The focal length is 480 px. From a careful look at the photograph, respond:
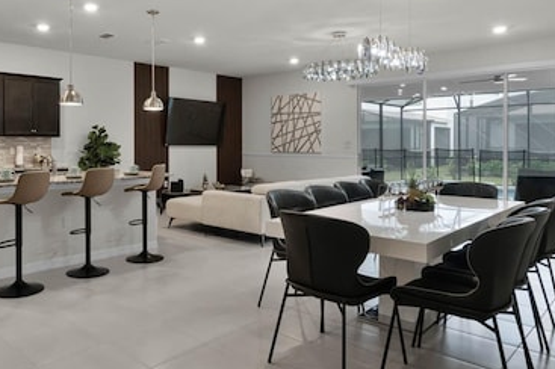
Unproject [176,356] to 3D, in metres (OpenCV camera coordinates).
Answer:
(-0.64, 1.05, 3.02)

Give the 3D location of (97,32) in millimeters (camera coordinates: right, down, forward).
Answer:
(-2447, -2072, 6115)

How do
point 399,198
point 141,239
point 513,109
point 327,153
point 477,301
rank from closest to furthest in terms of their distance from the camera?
point 477,301
point 399,198
point 141,239
point 513,109
point 327,153

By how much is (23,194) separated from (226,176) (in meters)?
6.90

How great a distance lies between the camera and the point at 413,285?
10.1ft

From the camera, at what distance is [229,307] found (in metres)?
3.91

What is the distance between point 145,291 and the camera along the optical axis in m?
4.20

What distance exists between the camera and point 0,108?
6.19 meters

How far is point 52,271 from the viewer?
15.3 feet

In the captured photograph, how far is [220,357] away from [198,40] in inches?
196

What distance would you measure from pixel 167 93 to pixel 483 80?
214 inches

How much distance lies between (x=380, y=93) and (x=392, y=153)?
1132mm

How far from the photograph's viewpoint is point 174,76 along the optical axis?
30.4ft

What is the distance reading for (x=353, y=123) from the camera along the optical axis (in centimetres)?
936

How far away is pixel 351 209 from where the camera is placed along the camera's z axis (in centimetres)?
393

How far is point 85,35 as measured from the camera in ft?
20.5

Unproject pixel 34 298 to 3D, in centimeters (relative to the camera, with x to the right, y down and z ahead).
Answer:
(-204, 96, 386)

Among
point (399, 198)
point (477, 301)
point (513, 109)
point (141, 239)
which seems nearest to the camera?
point (477, 301)

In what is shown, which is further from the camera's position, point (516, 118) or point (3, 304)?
point (516, 118)

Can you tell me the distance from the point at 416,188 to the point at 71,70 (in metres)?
5.81

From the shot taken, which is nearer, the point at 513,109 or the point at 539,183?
the point at 539,183

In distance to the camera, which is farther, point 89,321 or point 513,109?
point 513,109

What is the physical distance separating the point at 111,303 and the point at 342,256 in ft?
7.00
